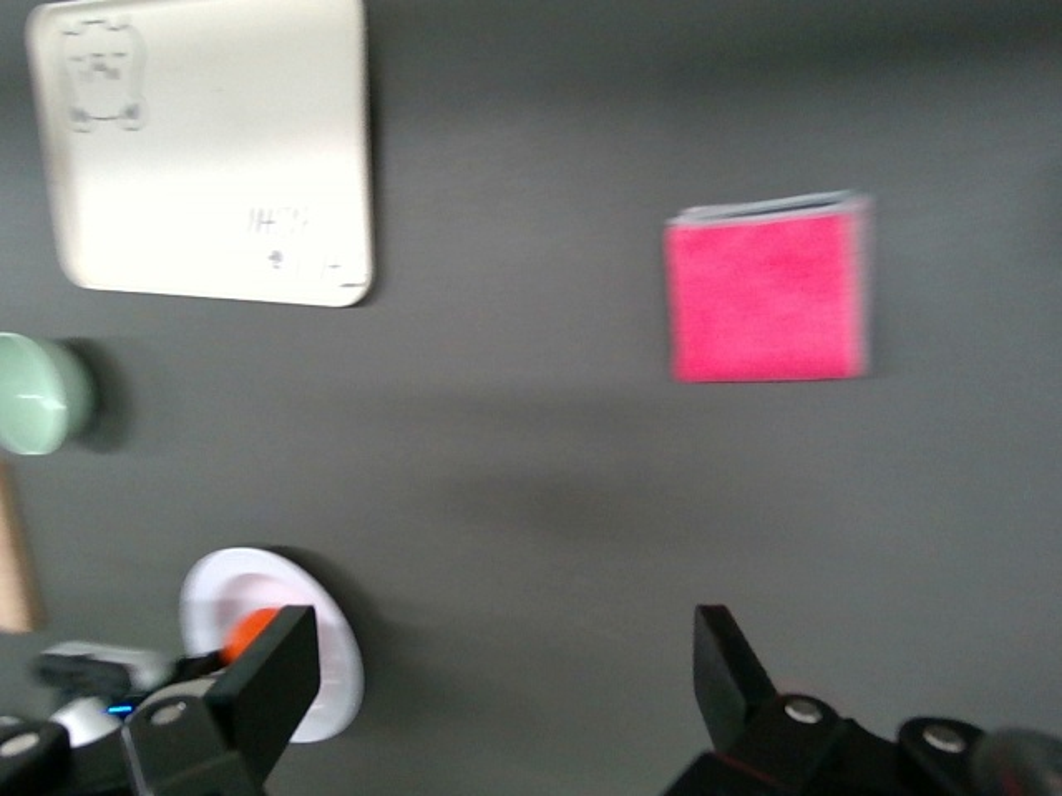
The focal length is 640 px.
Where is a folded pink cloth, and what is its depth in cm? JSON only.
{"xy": [767, 294], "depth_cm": 43.0}
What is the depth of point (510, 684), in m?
0.595
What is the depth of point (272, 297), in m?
0.593
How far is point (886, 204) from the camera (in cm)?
41.0
